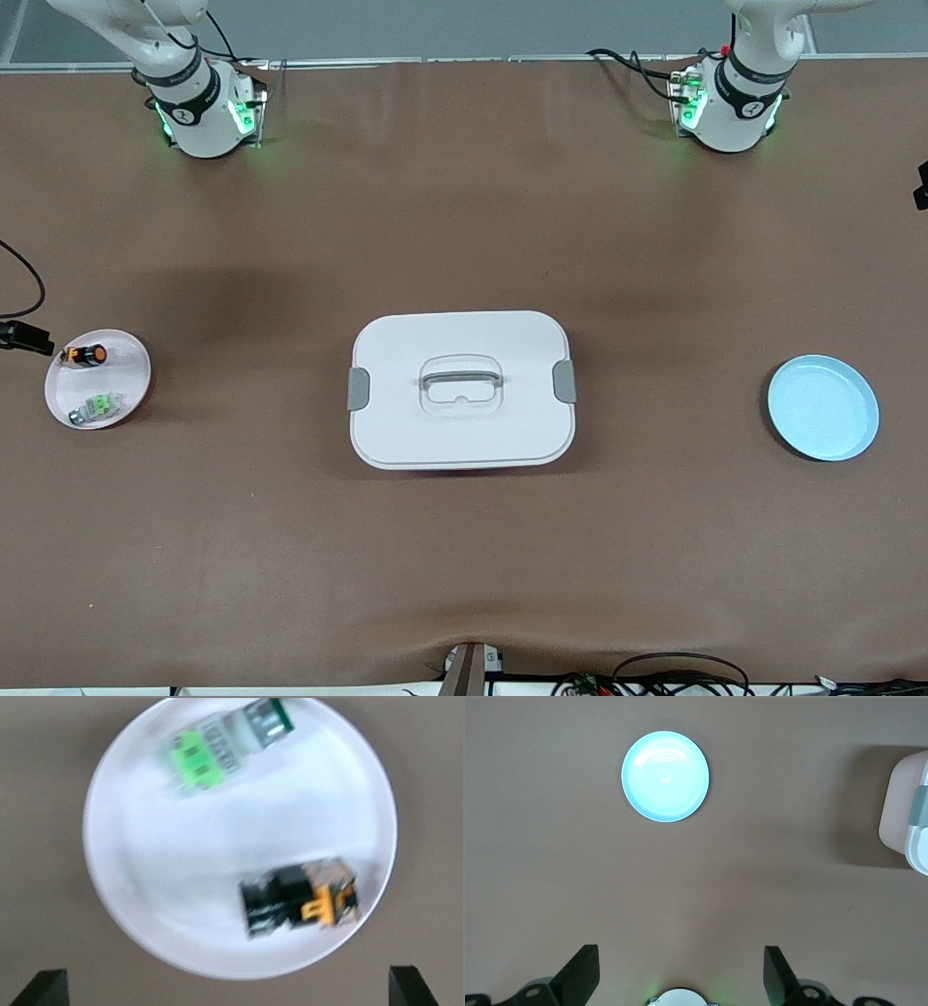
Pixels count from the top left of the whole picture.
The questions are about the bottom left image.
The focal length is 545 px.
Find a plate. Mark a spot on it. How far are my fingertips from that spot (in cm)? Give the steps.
Where the fingertips would meet: at (228, 977), depth ≈ 16.4 cm
Plate: at (151, 864), depth ≈ 34.6 cm
Ahead = object depth − fingertip depth = 34.6 − 16.4 = 18.2 cm
Right of the fingertips ≈ -6.1 cm
Down from the fingertips ≈ -0.6 cm
Total distance = √(ahead² + right² + down²) = √(18.2² + (-6.1)² + (-0.6)²) = 19.2 cm
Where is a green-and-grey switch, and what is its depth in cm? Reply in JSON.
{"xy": [221, 742], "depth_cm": 30.0}
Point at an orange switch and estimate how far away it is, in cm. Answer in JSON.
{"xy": [299, 898], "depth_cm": 31.1}
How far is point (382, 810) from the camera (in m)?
0.329
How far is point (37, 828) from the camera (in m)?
0.345
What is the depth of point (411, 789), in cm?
33.6
